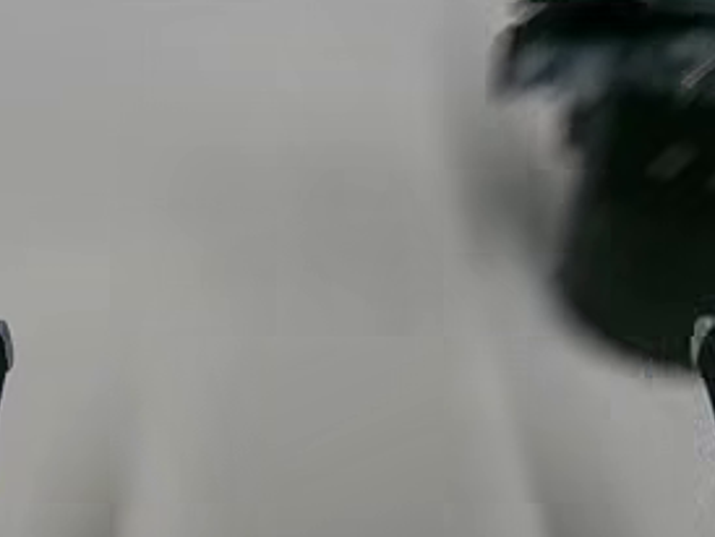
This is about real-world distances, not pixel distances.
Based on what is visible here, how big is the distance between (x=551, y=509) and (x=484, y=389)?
0.031m

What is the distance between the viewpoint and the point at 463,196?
0.838 feet

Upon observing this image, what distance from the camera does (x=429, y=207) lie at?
253 millimetres

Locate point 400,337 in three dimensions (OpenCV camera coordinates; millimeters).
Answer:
(9, 14, 216)

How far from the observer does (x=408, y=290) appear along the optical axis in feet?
0.748

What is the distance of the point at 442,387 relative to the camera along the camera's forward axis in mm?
205

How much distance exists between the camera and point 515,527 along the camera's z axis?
17.7 cm

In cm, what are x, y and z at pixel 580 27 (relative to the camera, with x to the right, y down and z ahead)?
(4.3, -4.8, 20.8)

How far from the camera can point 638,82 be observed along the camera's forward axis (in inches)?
7.56

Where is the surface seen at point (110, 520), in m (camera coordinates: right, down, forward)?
(-0.043, 0.044, 0.178)

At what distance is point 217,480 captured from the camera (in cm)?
18.5

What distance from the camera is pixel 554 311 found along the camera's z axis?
222 millimetres

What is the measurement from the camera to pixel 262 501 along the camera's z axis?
0.181 meters
